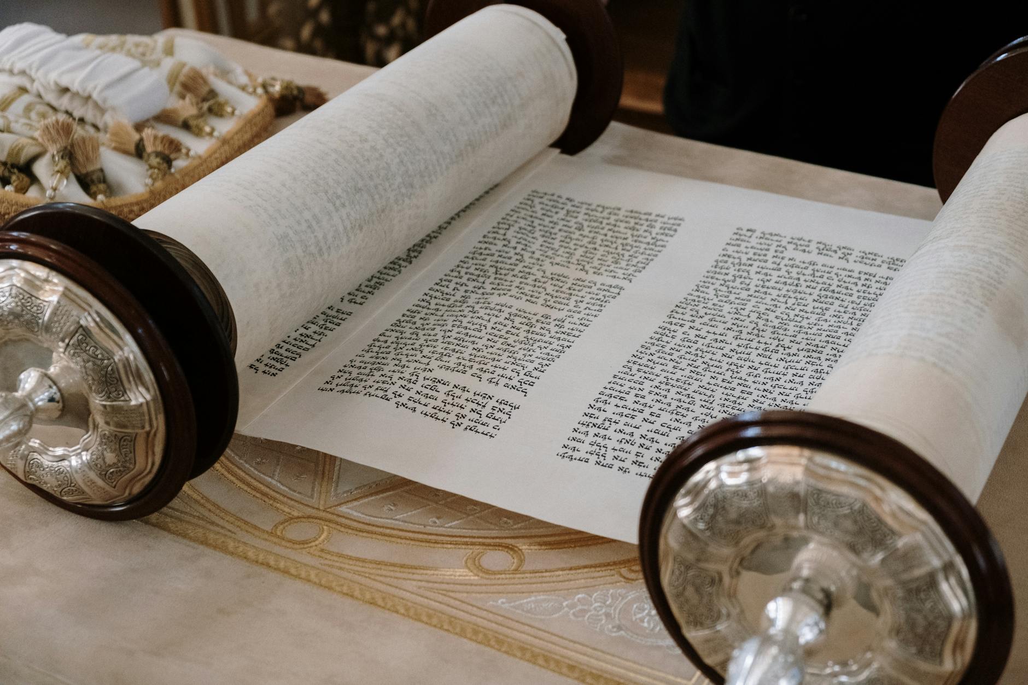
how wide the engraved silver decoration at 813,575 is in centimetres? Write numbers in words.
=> seventeen centimetres
